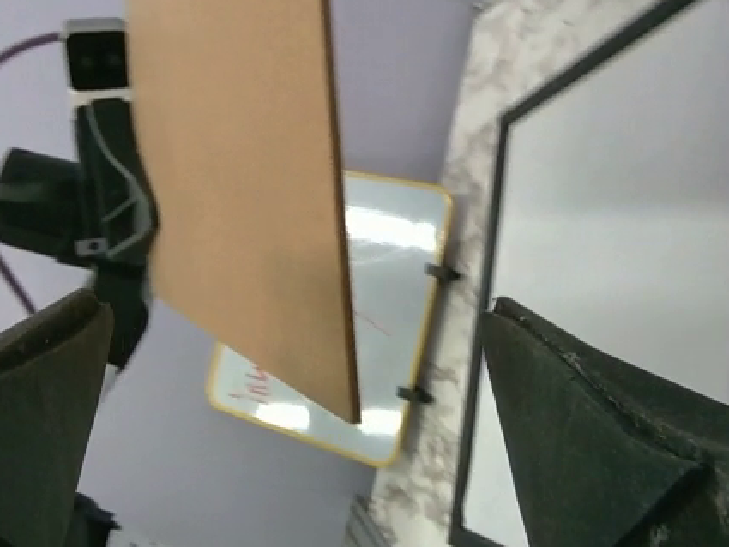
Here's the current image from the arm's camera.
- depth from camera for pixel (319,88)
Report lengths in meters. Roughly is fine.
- 0.14 m
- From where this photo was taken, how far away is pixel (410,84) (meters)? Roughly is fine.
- 0.98 m
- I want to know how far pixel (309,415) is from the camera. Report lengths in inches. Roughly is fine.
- 34 in
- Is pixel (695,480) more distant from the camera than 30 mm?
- yes
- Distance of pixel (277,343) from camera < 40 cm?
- yes
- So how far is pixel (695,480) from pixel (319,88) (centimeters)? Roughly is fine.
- 10 cm
